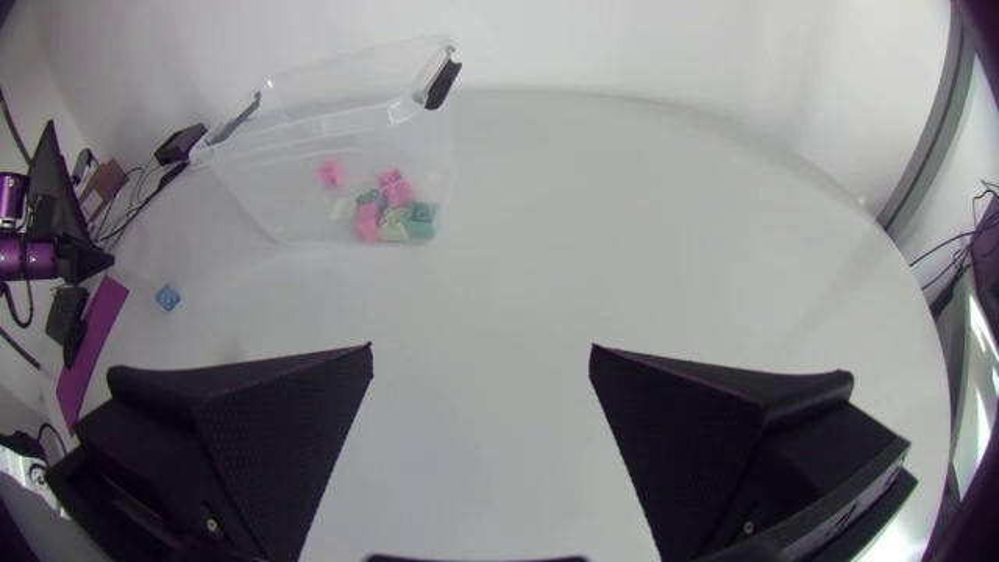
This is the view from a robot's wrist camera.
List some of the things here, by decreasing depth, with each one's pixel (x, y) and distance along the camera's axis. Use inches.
- pink cube: [367, 230], 14.6 in
- teal cube: [419, 224], 14.0 in
- pink cube: [400, 194], 12.4 in
- pink cube: [331, 174], 11.5 in
- clear plastic bin: [358, 145], 10.2 in

